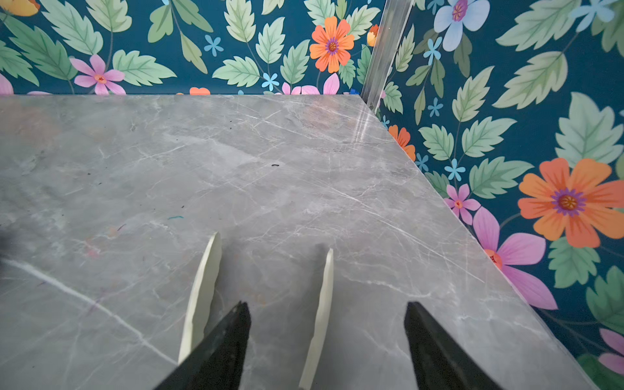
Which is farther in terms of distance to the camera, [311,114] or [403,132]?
[403,132]

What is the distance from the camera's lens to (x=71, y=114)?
0.280m

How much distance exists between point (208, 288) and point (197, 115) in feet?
0.839

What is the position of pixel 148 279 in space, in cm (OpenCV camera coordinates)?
(-14.3, 6.8, 17.5)

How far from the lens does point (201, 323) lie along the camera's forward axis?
0.153m

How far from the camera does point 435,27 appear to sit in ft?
1.126

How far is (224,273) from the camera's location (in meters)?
0.187

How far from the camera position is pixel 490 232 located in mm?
303

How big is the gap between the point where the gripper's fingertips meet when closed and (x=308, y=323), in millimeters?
95

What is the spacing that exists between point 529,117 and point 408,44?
24.0 centimetres

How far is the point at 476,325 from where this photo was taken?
194 millimetres

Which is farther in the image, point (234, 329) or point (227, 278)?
point (227, 278)

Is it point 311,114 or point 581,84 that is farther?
point 311,114

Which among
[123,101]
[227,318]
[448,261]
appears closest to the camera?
[227,318]

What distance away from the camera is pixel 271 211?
0.237 m

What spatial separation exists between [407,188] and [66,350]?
33.4 centimetres

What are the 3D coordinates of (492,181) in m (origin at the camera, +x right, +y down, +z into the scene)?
(0.222, -0.009, 0.294)

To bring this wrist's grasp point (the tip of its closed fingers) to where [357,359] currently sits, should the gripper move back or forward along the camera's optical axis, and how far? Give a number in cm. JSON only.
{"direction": "forward", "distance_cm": 7.0}

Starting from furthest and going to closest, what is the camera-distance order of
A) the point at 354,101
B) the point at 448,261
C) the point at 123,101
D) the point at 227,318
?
the point at 354,101
the point at 123,101
the point at 448,261
the point at 227,318

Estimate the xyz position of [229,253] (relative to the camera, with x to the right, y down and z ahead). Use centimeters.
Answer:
(-8.8, 5.5, 19.9)

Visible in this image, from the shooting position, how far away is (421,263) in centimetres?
22.6

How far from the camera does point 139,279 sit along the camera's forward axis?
0.174 meters

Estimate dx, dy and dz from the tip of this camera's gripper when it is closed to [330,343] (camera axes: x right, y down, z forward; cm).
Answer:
(0.4, 6.1, 7.3)

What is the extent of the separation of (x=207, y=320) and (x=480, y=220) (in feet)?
1.146

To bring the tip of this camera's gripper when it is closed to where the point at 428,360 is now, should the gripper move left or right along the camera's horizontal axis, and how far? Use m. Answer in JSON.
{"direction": "right", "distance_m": 0.037}

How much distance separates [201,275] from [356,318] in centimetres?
12.4

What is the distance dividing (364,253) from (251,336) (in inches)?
4.72
